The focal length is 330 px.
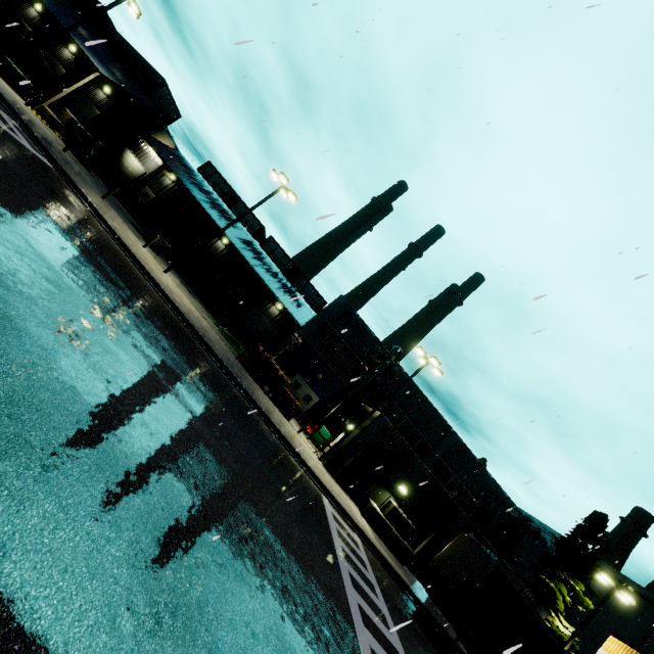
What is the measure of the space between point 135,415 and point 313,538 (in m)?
6.84

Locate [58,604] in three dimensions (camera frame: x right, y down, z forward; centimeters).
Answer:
(-230, 238, 281)

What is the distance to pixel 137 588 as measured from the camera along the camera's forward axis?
3568 millimetres

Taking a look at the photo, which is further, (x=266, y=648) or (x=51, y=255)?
(x=51, y=255)

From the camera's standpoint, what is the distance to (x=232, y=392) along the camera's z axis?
1451 cm

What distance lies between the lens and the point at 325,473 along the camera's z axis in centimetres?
1917

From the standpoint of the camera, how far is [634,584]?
114ft

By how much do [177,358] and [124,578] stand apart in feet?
26.9

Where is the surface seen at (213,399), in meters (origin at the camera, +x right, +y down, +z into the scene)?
(-3.91, 2.47, 11.22)

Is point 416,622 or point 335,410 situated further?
point 335,410

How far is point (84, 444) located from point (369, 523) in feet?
62.5

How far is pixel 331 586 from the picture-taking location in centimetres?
842

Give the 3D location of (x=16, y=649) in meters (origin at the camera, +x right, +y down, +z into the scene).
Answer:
(-2.25, 2.34, 2.37)

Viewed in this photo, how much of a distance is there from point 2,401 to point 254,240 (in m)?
38.0

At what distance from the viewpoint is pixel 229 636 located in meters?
4.21

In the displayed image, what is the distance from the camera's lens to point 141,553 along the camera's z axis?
3.95 metres

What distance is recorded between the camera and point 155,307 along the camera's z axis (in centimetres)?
1358

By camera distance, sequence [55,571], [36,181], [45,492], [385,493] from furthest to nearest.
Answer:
[385,493] → [36,181] → [45,492] → [55,571]

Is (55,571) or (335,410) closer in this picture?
(55,571)

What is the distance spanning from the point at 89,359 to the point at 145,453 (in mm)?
2141

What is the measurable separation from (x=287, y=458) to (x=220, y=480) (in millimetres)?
7945

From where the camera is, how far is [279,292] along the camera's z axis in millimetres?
32000

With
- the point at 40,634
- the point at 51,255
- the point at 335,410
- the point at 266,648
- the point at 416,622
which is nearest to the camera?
the point at 40,634
